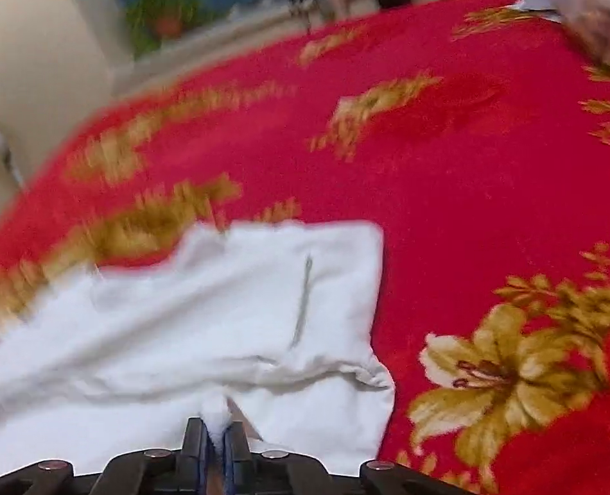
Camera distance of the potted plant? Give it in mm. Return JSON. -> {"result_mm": 2114}
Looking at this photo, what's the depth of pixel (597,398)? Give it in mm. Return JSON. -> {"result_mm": 263}
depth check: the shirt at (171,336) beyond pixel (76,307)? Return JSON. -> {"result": false}
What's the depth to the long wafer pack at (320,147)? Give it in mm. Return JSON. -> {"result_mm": null}
